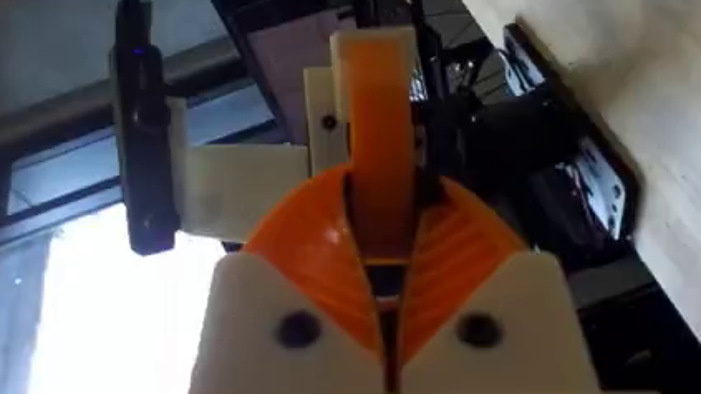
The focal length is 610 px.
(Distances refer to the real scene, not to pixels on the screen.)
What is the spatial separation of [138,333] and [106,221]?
0.66 metres

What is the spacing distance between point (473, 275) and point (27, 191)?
3.83 m

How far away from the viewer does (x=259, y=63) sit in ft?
4.18

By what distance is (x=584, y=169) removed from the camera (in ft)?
1.52

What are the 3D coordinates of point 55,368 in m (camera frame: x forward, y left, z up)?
(3.154, 1.478, -0.860)

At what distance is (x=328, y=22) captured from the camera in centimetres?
122.3

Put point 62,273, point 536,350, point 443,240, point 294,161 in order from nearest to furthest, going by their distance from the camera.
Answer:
point 536,350
point 443,240
point 294,161
point 62,273

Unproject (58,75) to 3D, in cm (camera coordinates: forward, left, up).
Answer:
(323.4, 152.7, 64.2)

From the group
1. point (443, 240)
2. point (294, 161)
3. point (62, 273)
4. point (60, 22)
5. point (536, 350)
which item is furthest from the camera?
point (62, 273)

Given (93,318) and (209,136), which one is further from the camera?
(209,136)

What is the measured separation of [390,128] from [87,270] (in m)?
3.47

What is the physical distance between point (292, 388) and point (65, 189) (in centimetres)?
375.4

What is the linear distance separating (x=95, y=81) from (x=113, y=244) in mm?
884

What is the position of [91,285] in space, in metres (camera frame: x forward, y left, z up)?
(3.288, 1.360, -0.466)

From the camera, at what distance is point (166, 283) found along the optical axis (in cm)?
326.9

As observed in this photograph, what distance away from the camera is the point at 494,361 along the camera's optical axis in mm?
123

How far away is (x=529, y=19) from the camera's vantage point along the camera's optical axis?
1.595 feet

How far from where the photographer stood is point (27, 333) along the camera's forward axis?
3.22 meters

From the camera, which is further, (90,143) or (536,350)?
(90,143)

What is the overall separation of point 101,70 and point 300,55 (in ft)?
7.86

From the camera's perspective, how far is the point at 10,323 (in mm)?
3239

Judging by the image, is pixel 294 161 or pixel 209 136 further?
pixel 209 136

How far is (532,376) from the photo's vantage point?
0.12 metres
